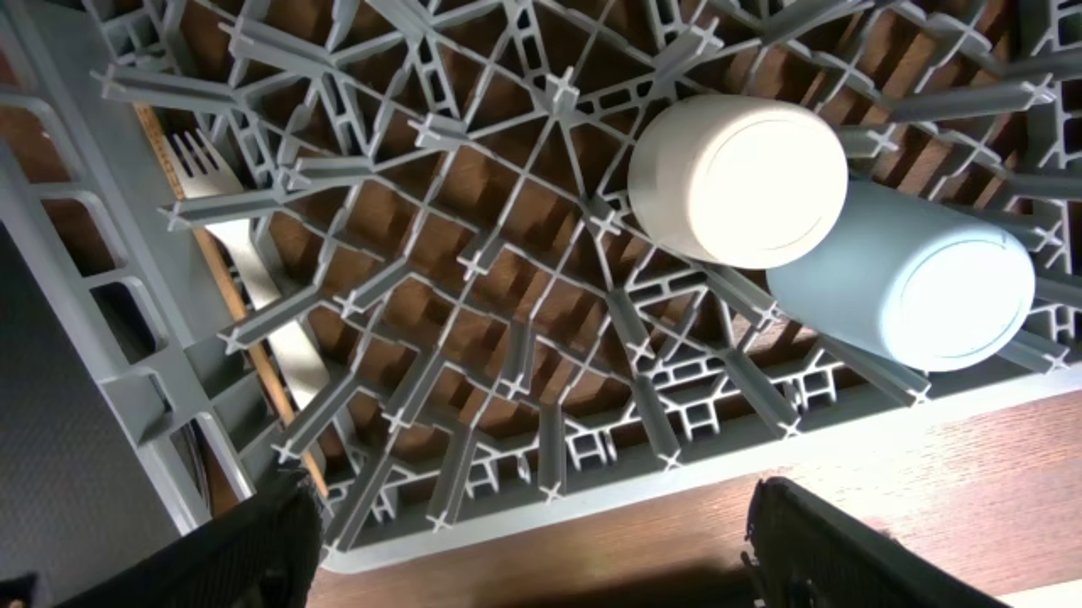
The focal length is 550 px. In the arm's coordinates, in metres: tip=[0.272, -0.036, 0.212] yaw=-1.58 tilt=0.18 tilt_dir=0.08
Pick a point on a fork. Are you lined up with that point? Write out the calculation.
Fork: at (205, 174)
Where the gripper would land: (545, 278)
Offset right in the image ≈ -0.175 m
Offset up in the image ≈ 0.052 m
Image right, in the arm's axes = (cos(yaw), sin(yaw)) = (cos(-1.58), sin(-1.58)) = (-0.009, -1.000)
Image up, in the arm's axes = (-sin(yaw), cos(yaw)) = (1.000, -0.009)
Move = offset right * image right + offset up * image up = -0.175 * (-0.009, -1.000) + 0.052 * (1.000, -0.009) = (0.054, 0.175) m
Target = tip + move = (0.272, -0.036) + (0.054, 0.175) = (0.326, 0.139) m
Length of the move = sqrt(0.054^2 + 0.175^2) = 0.183 m
Lined up (within 0.02 m)? 0.183 >= 0.02, so no
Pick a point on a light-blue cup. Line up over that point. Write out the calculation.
Light-blue cup: at (910, 286)
Where the gripper would land: (545, 278)
Offset right in the image ≈ 0.133 m
Offset up in the image ≈ 0.015 m
Image right, in the arm's axes = (cos(yaw), sin(yaw)) = (cos(-1.58), sin(-1.58)) = (-0.009, -1.000)
Image up, in the arm's axes = (-sin(yaw), cos(yaw)) = (1.000, -0.009)
Move = offset right * image right + offset up * image up = 0.133 * (-0.009, -1.000) + 0.015 * (1.000, -0.009) = (0.014, -0.133) m
Target = tip + move = (0.272, -0.036) + (0.014, -0.133) = (0.286, -0.169) m
Length of the move = sqrt(0.014^2 + (-0.133)^2) = 0.134 m
Lined up to begin with (within 0.02 m)? 0.134 >= 0.02, so no
